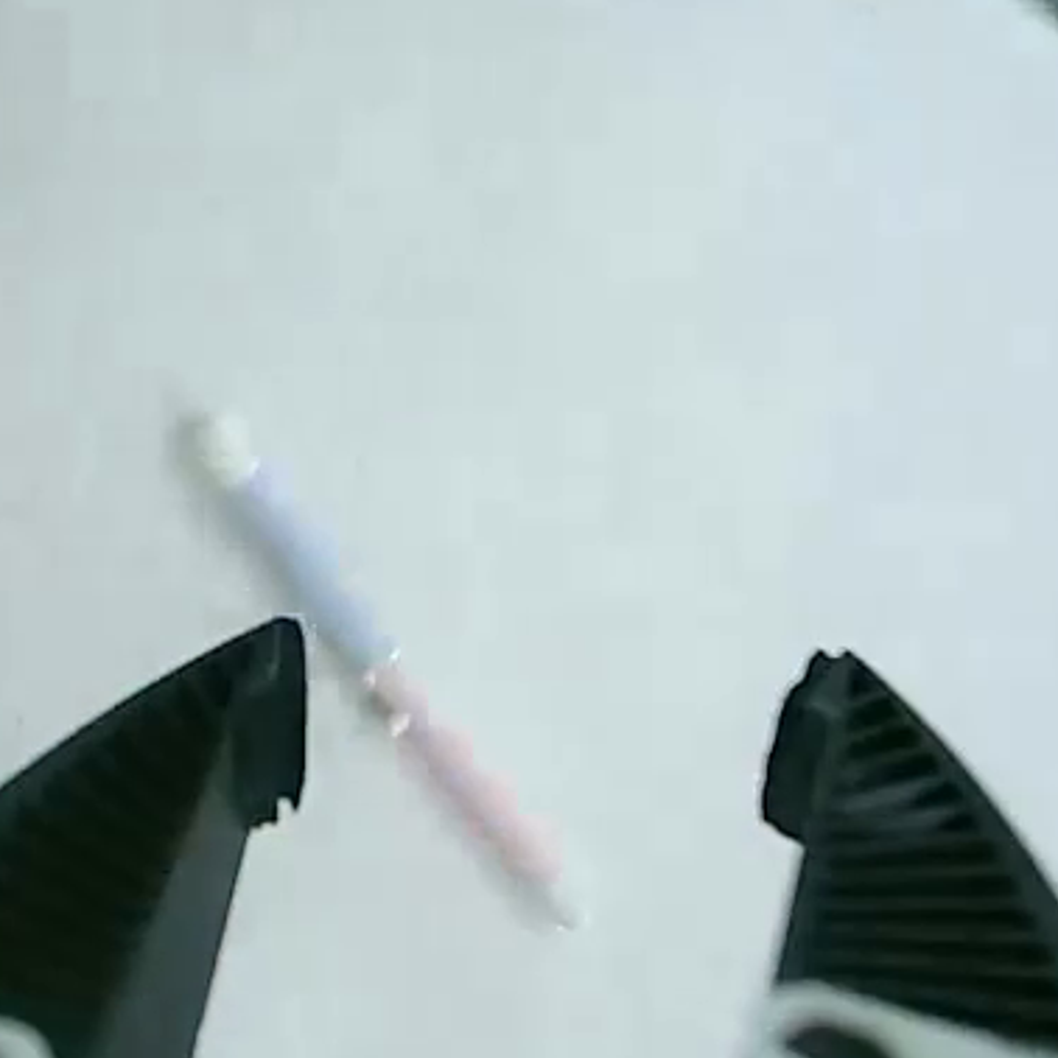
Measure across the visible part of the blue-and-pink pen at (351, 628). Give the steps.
Physical size ≈ 15.2 cm
Edge pixels: (199, 421), (568, 924)
Size in the image = √((568 − 199)² + (924 − 421)²) = 624 px
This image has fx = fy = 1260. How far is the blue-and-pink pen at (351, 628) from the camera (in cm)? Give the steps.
Distance = focal length × physical size / size in the image = 1260 × 15.2 / 624 = 30.7 cm
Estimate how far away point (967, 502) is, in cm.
38.4
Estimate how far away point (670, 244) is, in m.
0.344
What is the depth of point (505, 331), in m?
0.318
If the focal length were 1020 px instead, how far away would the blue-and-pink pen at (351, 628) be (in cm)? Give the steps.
Distance = focal length × physical size / size in the image = 1020 × 15.2 / 624 = 24.8 cm
